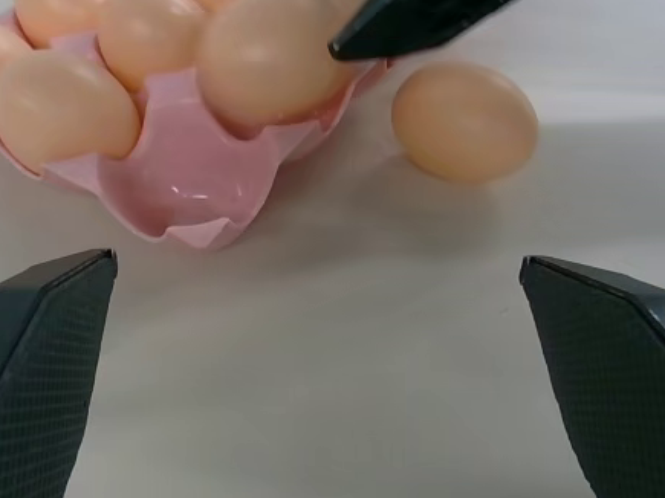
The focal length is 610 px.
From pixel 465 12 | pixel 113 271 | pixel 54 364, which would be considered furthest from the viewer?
pixel 465 12

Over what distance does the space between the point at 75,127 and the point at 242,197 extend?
0.166 ft

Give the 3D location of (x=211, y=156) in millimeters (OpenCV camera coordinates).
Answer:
(-36, -27, 175)

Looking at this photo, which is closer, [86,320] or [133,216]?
[86,320]

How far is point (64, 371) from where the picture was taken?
0.248 ft

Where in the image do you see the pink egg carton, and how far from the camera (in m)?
(191, 184), 0.177 m

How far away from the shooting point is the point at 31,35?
19.4cm

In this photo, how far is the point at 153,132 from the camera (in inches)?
6.78

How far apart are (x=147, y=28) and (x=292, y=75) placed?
0.05 meters

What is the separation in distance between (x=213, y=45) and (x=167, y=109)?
24mm

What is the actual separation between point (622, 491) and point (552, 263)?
0.04 meters

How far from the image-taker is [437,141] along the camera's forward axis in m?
0.19

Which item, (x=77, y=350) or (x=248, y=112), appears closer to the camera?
(x=77, y=350)

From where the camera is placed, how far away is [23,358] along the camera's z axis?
0.209ft

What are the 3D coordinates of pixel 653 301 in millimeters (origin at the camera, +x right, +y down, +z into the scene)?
(39, 6, 76)

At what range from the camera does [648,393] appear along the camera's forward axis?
7.3 centimetres

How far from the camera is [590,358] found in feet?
0.28

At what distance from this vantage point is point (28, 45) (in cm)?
19.2
